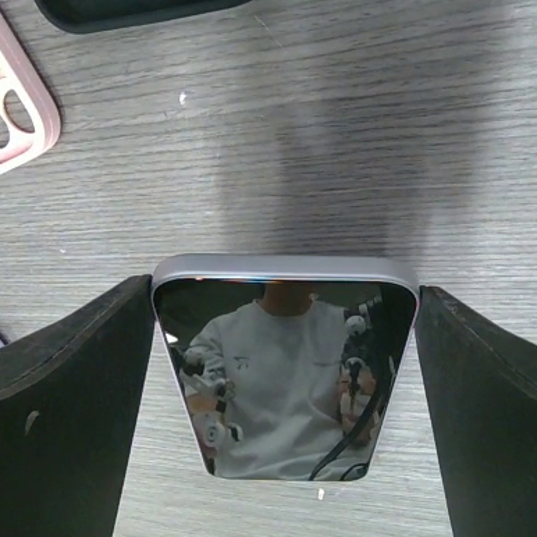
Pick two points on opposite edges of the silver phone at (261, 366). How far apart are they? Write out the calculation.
Actual span ≈ 6.7 cm
Endpoints: (173, 365), (396, 370)
Span in pixels = √((396 − 173)² + (370 − 365)²) = 223 px
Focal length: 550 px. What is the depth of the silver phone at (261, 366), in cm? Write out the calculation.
Distance = focal length × actual span ÷ span in pixels = 550 × 6.7 ÷ 223 = 16.5 cm
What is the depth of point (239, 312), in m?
0.147
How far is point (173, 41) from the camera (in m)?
0.168
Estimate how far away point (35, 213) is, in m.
0.218
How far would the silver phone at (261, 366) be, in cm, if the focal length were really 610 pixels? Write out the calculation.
Distance = focal length × actual span ÷ span in pixels = 610 × 6.7 ÷ 223 = 18.3 cm
